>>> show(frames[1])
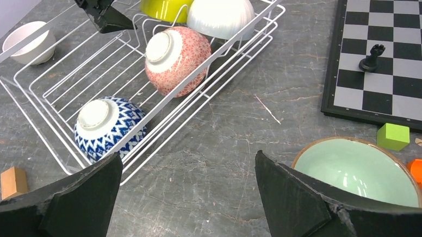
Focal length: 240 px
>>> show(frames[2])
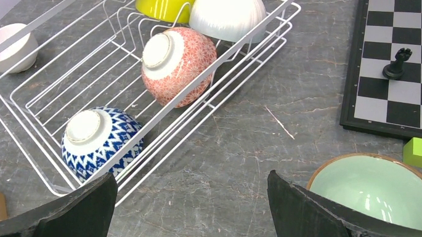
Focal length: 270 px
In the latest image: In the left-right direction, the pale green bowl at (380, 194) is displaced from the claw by 19.1 cm right.
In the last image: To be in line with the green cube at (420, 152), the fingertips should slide 25.6 cm right.
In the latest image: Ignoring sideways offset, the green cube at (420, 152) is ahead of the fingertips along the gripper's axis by 10.2 cm.
